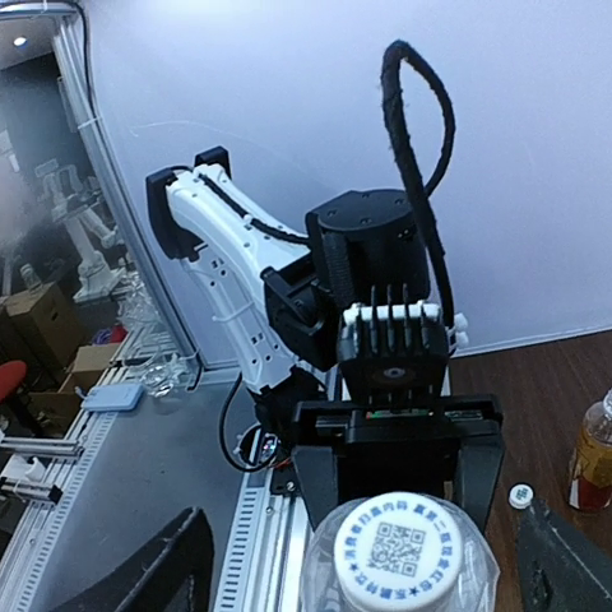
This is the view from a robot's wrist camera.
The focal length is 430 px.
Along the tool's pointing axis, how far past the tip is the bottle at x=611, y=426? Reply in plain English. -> The bottle at x=611, y=426 lies ahead of the gripper tips, along the gripper axis, by 22.9 centimeters.
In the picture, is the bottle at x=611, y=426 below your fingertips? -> No.
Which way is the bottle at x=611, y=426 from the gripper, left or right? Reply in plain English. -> For alignment with the bottle at x=611, y=426, the direction of travel is right.
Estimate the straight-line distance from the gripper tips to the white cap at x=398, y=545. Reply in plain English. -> The Euclidean distance from the gripper fingertips to the white cap at x=398, y=545 is 1.1 centimeters.
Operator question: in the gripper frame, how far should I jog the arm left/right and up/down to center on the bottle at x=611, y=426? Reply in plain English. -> Aligning the claw with the bottle at x=611, y=426 in the tool frame takes 25.1 centimeters right and 17.5 centimeters down.
